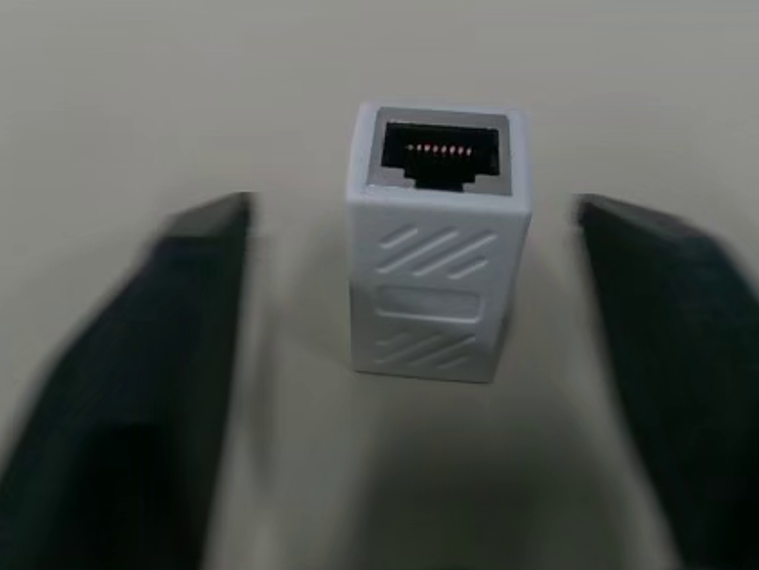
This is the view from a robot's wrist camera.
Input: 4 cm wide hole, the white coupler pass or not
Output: yep
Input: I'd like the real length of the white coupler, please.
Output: 4.0 cm
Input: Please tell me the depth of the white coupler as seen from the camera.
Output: 8.9 cm
